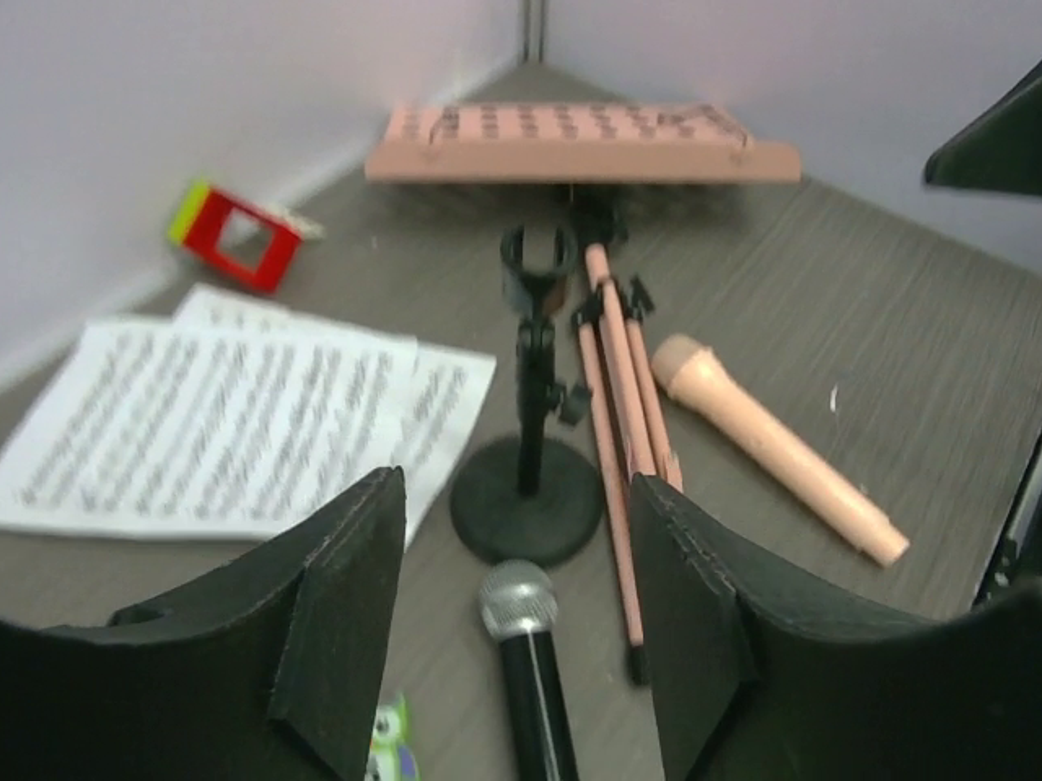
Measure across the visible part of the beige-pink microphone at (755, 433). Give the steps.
Actual span: about 23.2 cm
Endpoints: (660, 345), (892, 562)
Apparent span = sqrt((892 - 660)^2 + (562 - 345)^2) = 318 px
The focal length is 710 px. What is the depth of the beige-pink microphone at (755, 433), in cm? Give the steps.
Depth = focal length * actual span / apparent span = 710 * 23.2 / 318 = 51.8 cm
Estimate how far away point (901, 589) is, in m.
0.498
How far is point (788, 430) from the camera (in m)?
0.578
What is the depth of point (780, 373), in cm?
61.5
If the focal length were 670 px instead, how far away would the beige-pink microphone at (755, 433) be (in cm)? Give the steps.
Depth = focal length * actual span / apparent span = 670 * 23.2 / 318 = 48.9 cm
